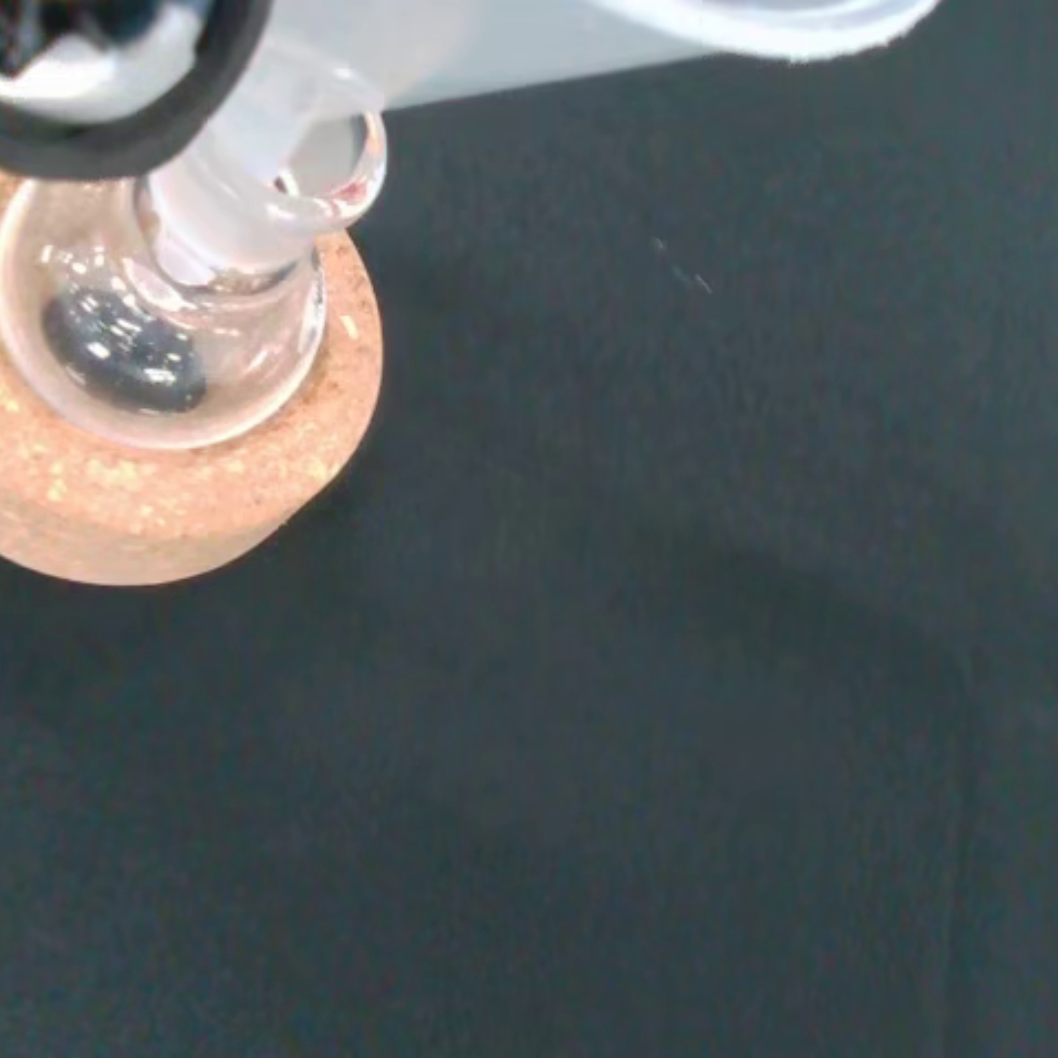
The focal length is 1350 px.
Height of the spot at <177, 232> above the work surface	2.5 inches
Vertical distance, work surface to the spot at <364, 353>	1.3 inches
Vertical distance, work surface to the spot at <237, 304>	2.1 inches
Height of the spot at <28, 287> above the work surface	1.4 inches
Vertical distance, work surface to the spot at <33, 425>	1.3 inches
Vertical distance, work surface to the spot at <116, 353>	1.4 inches
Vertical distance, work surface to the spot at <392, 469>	0.0 inches
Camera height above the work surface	9.0 inches
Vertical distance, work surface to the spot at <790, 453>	0.0 inches
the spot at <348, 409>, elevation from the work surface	1.3 inches
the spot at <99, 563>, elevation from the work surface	0.6 inches
